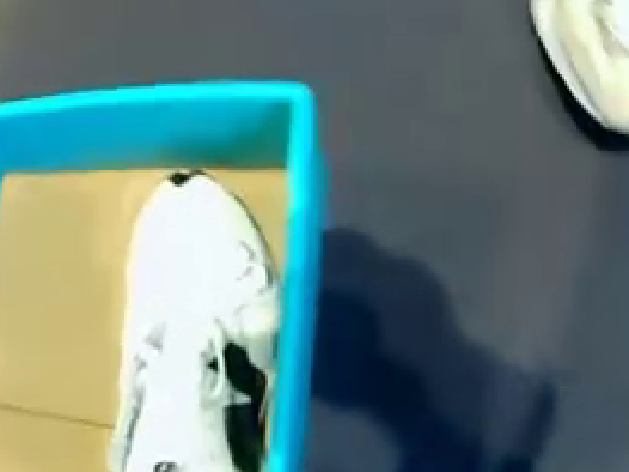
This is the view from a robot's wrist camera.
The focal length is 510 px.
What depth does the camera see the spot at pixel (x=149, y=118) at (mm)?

283 millimeters.

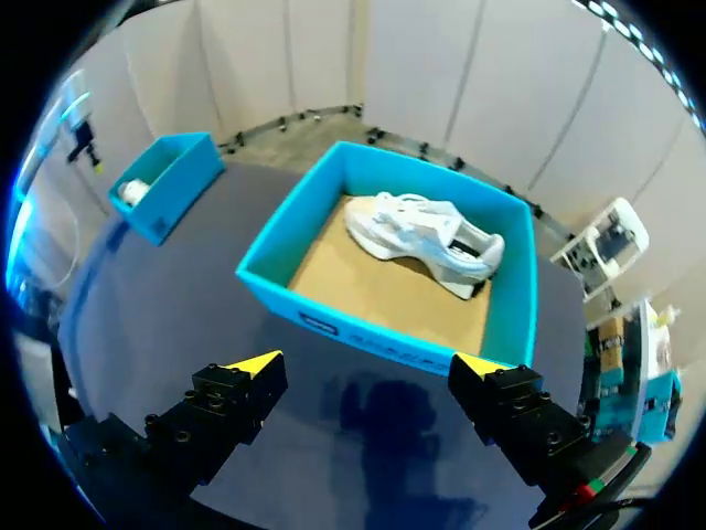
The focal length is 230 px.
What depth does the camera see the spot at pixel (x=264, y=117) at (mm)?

1948 millimeters.

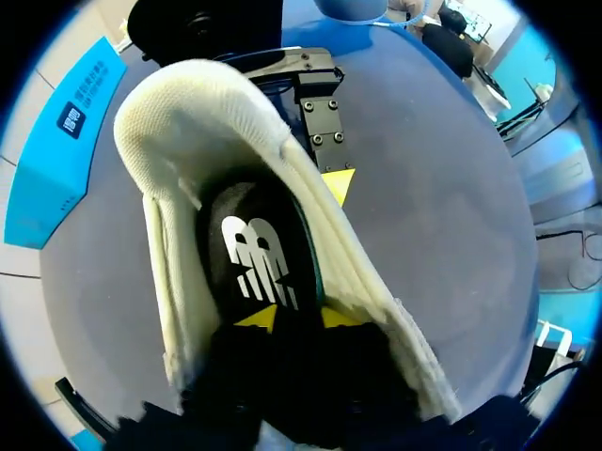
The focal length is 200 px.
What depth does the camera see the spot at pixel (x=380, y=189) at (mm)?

151 millimeters.

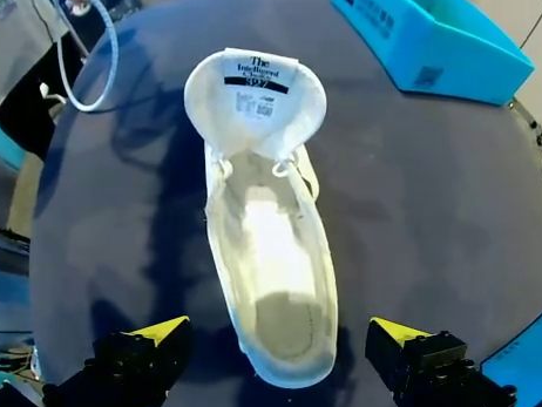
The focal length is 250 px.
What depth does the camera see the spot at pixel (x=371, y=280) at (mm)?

229 millimeters.

